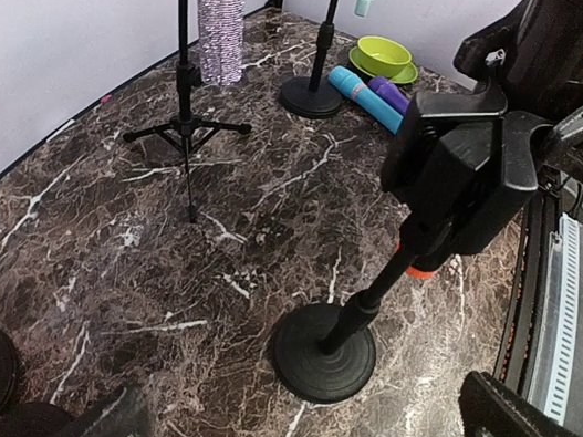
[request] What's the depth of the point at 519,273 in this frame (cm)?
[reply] 48
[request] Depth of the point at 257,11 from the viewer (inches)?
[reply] 35
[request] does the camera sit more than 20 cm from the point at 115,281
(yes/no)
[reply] Yes.
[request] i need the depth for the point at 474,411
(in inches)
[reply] 3
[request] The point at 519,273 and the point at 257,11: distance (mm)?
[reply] 848
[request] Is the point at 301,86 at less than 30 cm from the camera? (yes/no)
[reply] No.
